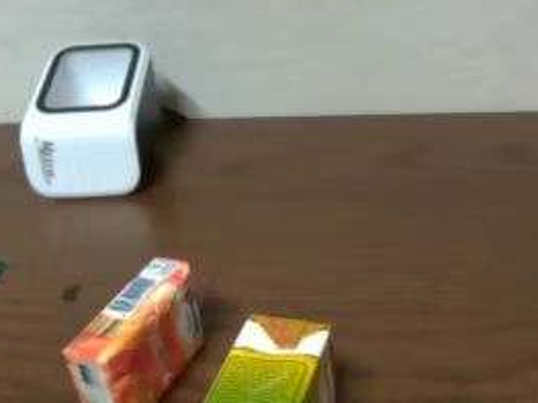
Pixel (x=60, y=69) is 0.081 m above the work surface.
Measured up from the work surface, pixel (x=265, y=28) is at 0.084 m.
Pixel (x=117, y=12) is 0.103 m above the work surface.
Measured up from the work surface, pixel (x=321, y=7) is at 0.100 m.
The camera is 0.243 m above the work surface.
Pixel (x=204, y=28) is 0.086 m above the work surface.
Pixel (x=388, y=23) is 0.085 m above the work surface.
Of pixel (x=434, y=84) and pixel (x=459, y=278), pixel (x=459, y=278) is lower.
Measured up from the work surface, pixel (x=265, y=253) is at 0.000 m.
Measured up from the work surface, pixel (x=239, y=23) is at 0.089 m.
